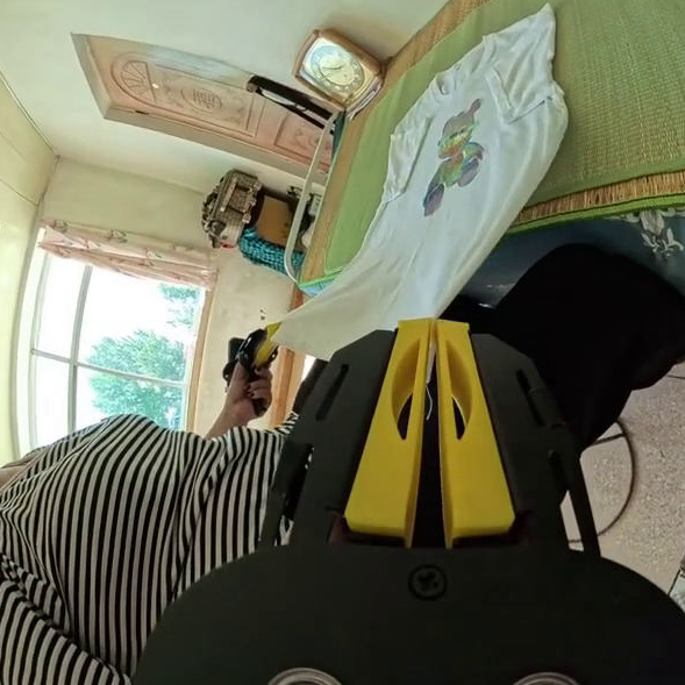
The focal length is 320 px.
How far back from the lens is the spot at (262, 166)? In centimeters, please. It's 254.1 centimeters away.
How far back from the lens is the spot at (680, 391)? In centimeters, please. It's 49.4 centimeters away.
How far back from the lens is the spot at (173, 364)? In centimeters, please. It's 359.0 centimeters away.
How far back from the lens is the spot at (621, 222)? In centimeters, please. It's 26.0 centimeters away.
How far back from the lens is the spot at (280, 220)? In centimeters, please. It's 298.9 centimeters away.
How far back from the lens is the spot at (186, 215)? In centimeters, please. It's 324.2 centimeters away.
